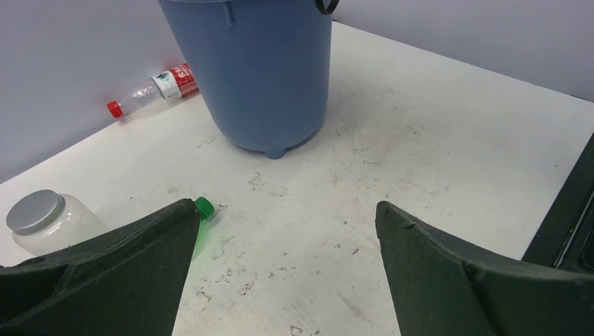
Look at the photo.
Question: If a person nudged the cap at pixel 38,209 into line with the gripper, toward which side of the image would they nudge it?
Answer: right

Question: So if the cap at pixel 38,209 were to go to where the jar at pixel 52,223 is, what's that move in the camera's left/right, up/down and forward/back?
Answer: right by 1.6cm, then down by 1.5cm, then forward by 0.0cm

